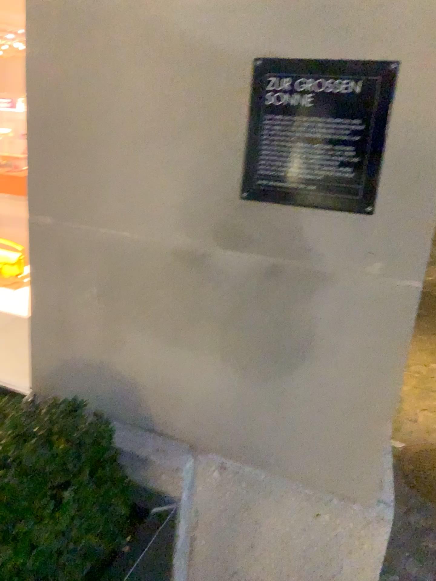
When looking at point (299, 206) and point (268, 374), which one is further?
point (268, 374)

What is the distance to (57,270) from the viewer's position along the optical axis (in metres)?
1.28

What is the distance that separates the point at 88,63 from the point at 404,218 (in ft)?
2.57

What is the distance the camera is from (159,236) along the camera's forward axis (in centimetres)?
115

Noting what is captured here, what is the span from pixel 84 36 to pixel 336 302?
0.83 meters

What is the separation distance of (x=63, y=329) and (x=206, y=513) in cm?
61

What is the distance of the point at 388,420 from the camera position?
40.9 inches

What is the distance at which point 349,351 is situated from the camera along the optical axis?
104 centimetres

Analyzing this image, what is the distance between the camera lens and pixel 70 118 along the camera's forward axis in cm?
116

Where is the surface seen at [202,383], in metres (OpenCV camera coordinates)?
(-0.04, 0.25, 1.20)

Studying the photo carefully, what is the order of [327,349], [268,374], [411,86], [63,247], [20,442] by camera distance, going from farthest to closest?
[63,247] → [268,374] → [327,349] → [20,442] → [411,86]

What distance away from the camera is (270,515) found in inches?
46.3

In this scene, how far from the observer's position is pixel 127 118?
1.12 m

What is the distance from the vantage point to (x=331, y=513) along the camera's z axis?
1123 mm

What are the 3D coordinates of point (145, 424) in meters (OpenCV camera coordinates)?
(-0.19, 0.38, 1.29)

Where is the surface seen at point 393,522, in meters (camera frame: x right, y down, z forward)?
(0.74, 1.01, 2.04)

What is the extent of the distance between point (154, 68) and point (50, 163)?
0.36 metres

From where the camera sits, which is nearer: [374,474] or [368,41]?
[368,41]

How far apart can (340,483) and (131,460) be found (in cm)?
50

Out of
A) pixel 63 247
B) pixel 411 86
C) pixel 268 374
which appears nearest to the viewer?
pixel 411 86

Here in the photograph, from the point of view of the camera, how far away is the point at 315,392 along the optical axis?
1.09 m

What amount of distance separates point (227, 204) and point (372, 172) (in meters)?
0.31

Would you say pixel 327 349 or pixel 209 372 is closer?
pixel 327 349
